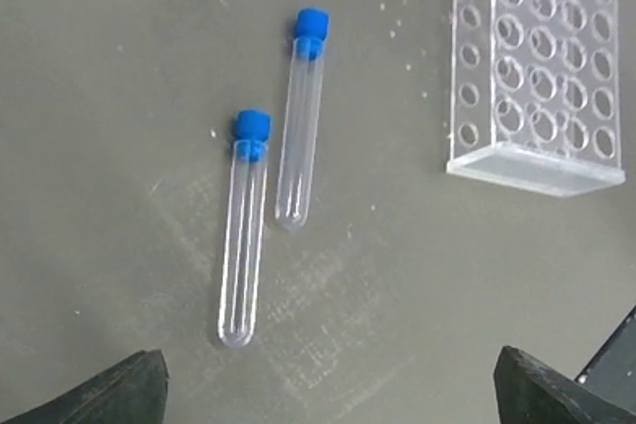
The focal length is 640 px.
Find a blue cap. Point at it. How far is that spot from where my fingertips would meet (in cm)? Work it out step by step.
Where the fingertips would meet: pixel (328, 367), depth ≈ 14.9 cm
Blue cap: pixel (313, 20), depth ≈ 24.9 cm
Forward = object depth - fingertip depth = 24.9 - 14.9 = 10.0 cm
Right of the fingertips ≈ -0.5 cm
Down from the fingertips ≈ -12.4 cm
Distance = √(forward² + right² + down²) = √(10.0² + (-0.5)² + (-12.4)²) = 15.9 cm
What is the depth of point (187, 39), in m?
0.238
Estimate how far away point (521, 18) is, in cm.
27.4
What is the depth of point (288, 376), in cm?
24.6
